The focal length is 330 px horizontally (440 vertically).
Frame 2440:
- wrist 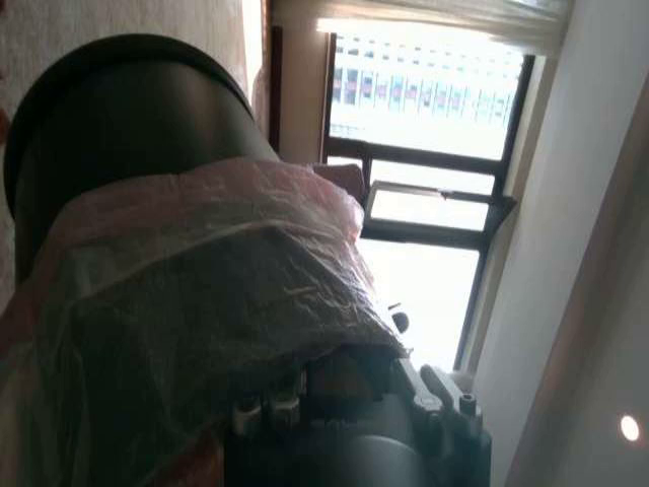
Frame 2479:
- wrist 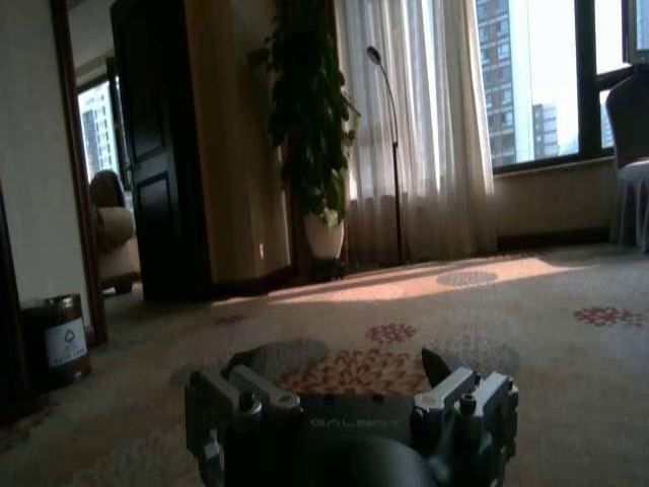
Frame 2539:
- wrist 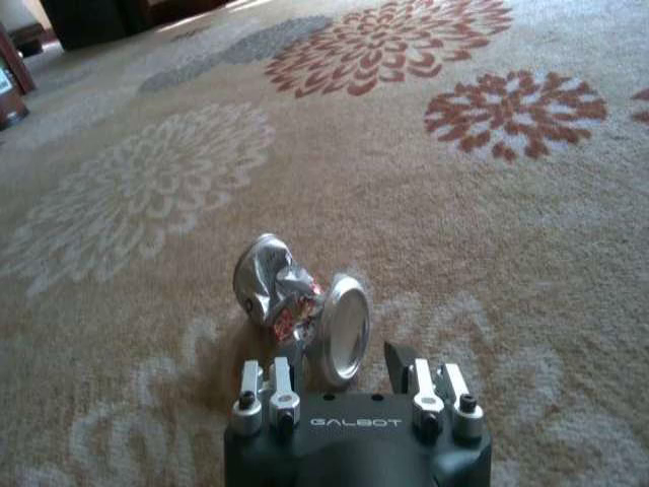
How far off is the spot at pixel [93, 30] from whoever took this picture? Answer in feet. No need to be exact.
7
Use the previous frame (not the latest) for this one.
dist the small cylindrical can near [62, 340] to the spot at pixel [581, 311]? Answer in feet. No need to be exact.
7
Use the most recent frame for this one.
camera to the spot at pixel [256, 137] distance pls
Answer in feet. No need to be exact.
2
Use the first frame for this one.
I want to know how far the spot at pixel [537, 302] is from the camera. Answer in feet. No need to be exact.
9
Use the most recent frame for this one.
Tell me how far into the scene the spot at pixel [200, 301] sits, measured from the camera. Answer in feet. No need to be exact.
1
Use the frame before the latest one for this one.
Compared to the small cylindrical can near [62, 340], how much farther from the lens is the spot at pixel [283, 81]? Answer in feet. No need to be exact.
4
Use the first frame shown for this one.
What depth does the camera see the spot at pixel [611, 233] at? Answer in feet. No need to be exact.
7
